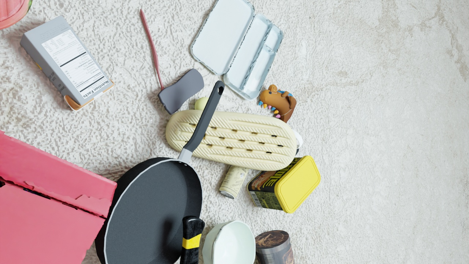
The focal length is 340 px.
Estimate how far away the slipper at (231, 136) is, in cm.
66.4
